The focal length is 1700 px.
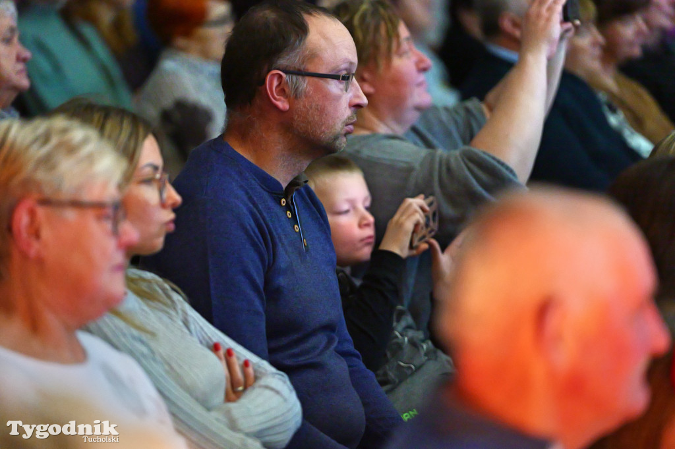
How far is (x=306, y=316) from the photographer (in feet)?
10.6

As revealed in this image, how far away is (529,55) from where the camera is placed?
15.4 ft

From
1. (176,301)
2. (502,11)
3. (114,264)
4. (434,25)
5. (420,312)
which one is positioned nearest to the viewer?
(114,264)

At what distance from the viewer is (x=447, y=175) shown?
14.3 feet

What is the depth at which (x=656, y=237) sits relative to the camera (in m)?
2.71

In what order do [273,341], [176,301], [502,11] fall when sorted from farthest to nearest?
[502,11]
[273,341]
[176,301]

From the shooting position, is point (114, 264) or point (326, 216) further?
point (326, 216)

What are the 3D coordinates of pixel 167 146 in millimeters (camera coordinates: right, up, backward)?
(-570, 261, -5680)

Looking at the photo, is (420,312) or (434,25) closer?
(420,312)

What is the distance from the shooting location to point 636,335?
6.05 ft

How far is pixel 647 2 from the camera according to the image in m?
7.49

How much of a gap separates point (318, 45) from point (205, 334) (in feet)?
3.08

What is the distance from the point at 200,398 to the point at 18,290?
1.30 ft

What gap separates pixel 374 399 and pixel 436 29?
4535mm

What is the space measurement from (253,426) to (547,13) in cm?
251

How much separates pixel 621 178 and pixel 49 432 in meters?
1.24

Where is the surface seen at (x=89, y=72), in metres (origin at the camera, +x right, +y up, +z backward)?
(-0.87, 0.53, -5.95)

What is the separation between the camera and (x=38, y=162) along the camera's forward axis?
212 cm

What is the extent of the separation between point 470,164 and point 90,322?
214 cm

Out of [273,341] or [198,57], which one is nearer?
[273,341]

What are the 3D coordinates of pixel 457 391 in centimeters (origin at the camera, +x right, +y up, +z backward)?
(13, -19, -192)

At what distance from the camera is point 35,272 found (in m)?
2.13

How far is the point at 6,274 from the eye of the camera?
2166mm
